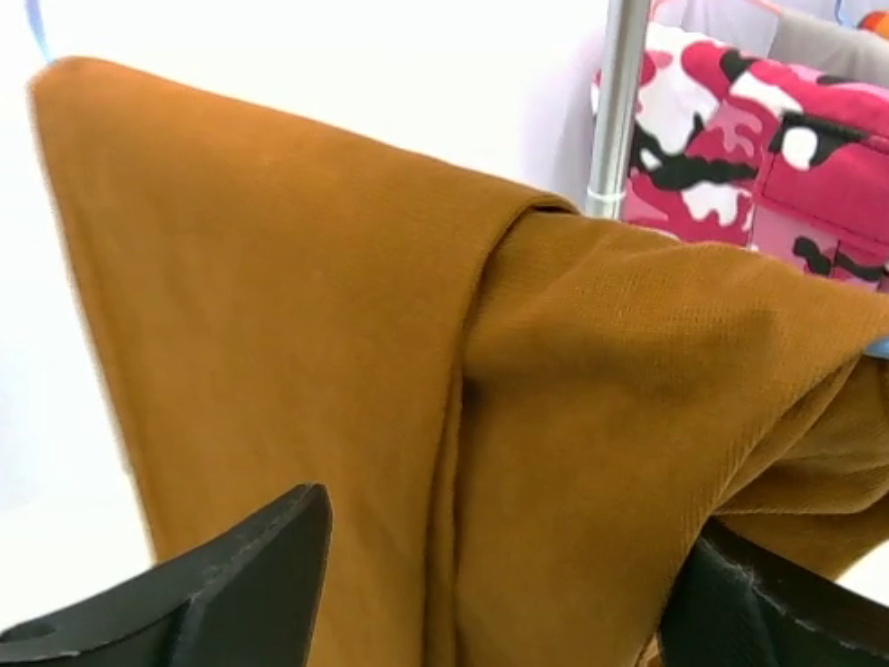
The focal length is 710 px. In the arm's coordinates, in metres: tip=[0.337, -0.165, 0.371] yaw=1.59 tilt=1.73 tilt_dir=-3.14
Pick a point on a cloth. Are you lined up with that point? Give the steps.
Cloth: at (427, 427)
Spot straight below the gripper: (476, 500)
Offset right in the picture ≈ -0.007 m
Offset up in the picture ≈ -0.003 m
Picture right, in the arm's axes = (cos(yaw), sin(yaw)) = (cos(1.59), sin(1.59)) = (-0.019, 1.000)
Picture up, in the arm's axes = (-sin(yaw), cos(yaw)) = (-1.000, -0.019)
Move = offset right × picture right + offset up × picture up = -0.007 × (-0.019, 1.000) + (-0.003) × (-1.000, -0.019) = (0.003, -0.007) m
Target = tip + move = (0.337, -0.165) + (0.003, -0.007) = (0.340, -0.172) m
Distance to move = √(0.003² + (-0.007)²) = 0.008 m
Lined up (within 0.02 m)? 0.008 < 0.02, so yes
